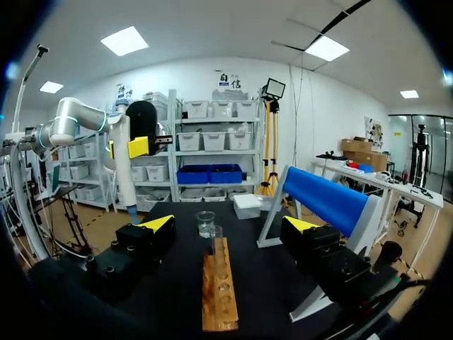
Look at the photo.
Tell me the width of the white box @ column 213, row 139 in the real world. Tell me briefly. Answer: Around 0.25 m, I'd say.
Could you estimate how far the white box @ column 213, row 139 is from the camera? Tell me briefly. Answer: The depth is 1.78 m.
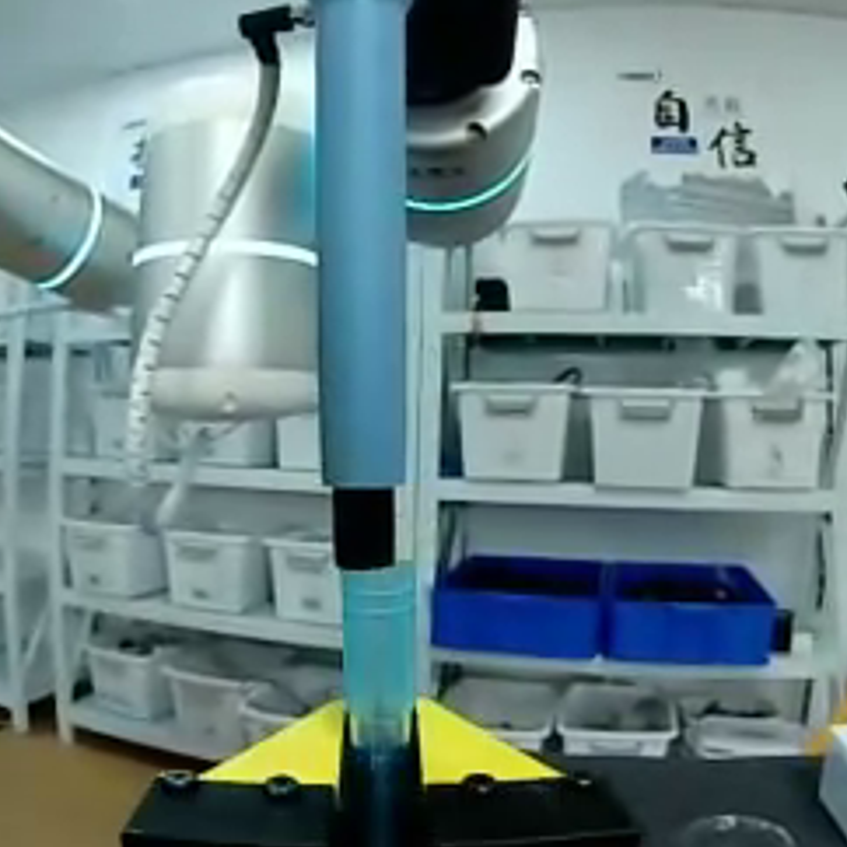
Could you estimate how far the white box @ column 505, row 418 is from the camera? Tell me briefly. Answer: The depth is 1.74 m.
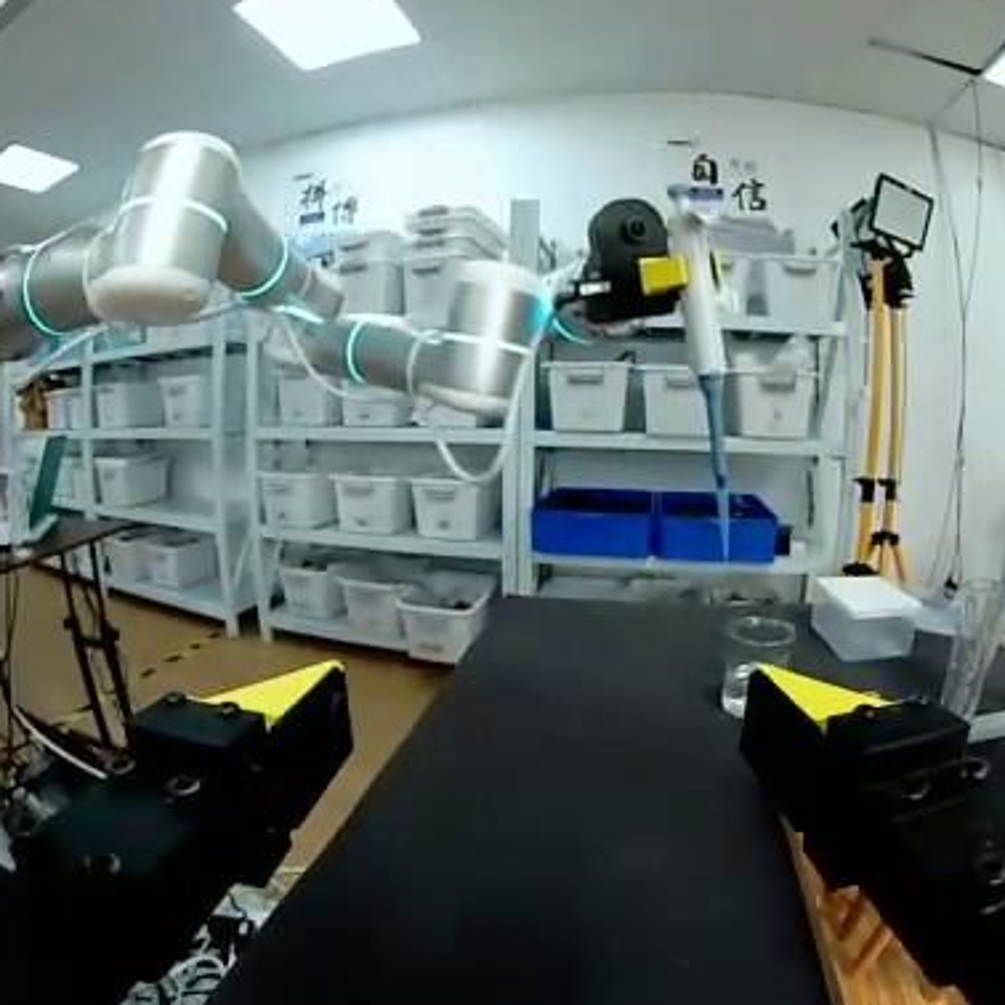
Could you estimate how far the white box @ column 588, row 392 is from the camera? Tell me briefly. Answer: The depth is 1.86 m.
